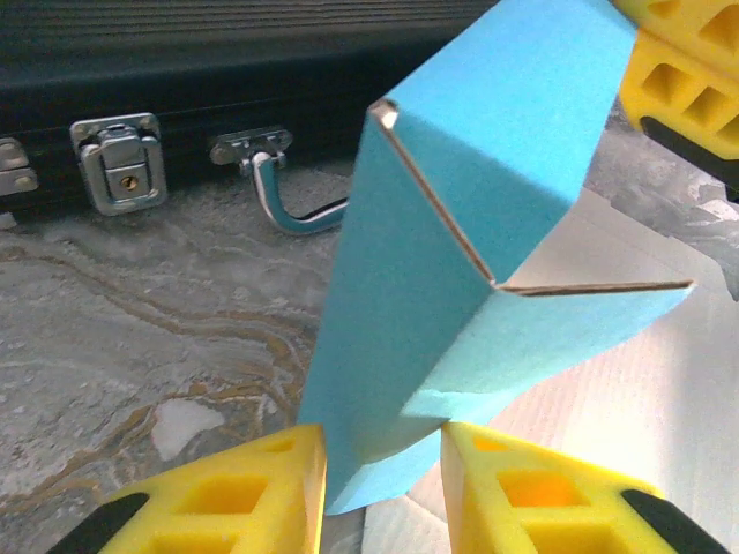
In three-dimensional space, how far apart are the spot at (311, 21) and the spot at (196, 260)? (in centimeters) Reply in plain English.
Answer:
I'd say 10.9 centimeters.
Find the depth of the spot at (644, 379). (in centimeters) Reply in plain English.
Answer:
The depth is 21.2 centimeters.
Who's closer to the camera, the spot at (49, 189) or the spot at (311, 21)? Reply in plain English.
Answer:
The spot at (49, 189) is nearer the lens.
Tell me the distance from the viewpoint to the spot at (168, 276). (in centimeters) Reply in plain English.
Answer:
Maybe 17.6 centimeters.
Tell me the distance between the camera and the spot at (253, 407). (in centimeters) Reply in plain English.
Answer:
I'd estimate 15.8 centimeters.
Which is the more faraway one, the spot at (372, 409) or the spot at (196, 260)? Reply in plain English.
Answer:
The spot at (196, 260) is the farther one.
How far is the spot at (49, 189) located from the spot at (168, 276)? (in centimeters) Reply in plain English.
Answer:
About 4.9 centimeters.
